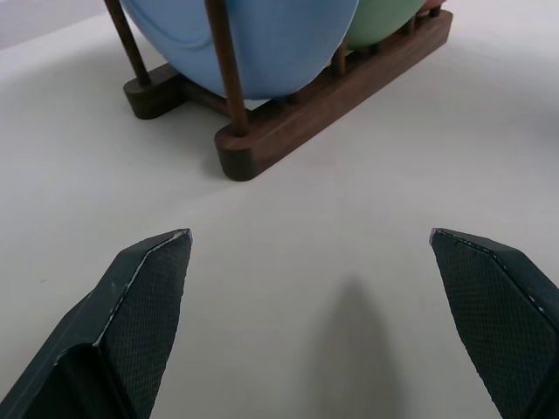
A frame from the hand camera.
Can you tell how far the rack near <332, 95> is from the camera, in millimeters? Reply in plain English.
Around 192mm.
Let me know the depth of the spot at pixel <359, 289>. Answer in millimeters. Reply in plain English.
About 123mm.
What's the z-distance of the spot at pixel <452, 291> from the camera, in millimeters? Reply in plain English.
90mm from the camera.
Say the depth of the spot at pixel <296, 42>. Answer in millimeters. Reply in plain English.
136mm or so.
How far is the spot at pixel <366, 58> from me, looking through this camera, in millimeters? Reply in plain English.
Maybe 211mm.
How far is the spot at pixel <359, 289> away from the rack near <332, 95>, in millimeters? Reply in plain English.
The distance is about 116mm.
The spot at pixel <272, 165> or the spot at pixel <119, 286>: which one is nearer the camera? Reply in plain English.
The spot at pixel <119, 286>.
